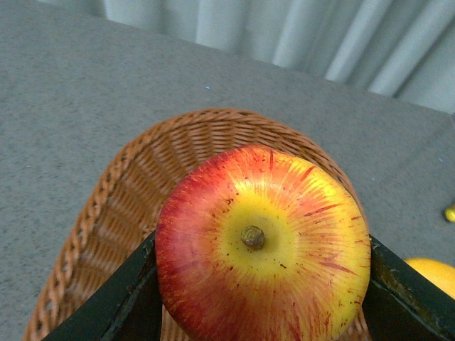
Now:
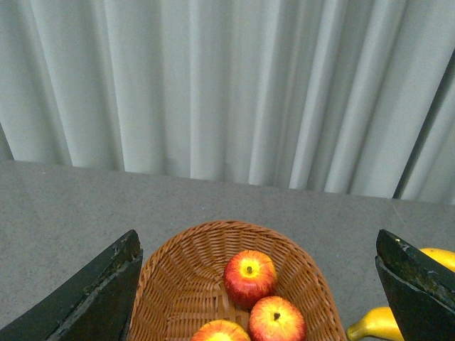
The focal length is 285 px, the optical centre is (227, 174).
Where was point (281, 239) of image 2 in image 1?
[313, 149]
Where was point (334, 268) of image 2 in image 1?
[367, 195]
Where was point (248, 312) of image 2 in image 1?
hidden
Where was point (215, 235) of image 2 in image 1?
[221, 129]
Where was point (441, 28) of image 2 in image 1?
out of view
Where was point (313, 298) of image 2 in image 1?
hidden
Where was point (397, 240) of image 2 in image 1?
on the gripper
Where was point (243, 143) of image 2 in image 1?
out of view
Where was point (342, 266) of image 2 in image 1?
[377, 193]
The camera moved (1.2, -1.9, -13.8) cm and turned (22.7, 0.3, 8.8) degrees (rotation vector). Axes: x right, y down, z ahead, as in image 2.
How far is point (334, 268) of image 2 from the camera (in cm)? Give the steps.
Same point in image 1: (367, 195)
Lens distortion: small
With the camera's turn undone = (367, 195) rotated by (-22.7, -0.3, -8.8) degrees = (390, 293)
Disparity in x = 390 - 334 = 56 px
Pixels from centre = 390 - 227 = 163 px
Depth = (focal length * move right - pixels from centre * move ahead) / disparity = (285 * 1.2 - 163 * (-13.8)) / 56 = (342 - (-2249.4)) / 56 = 2591.4 / 56 = 46.3 cm
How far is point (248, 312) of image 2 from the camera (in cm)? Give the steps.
Same point in image 1: hidden, so can't triangulate
Depth by eye ≈ 37.7 cm
